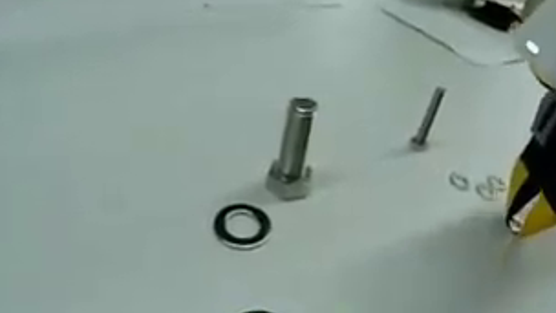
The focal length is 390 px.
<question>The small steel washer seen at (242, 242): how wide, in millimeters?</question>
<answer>About 36 millimeters</answer>
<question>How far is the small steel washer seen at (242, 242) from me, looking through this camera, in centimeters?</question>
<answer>About 23.1 centimeters</answer>
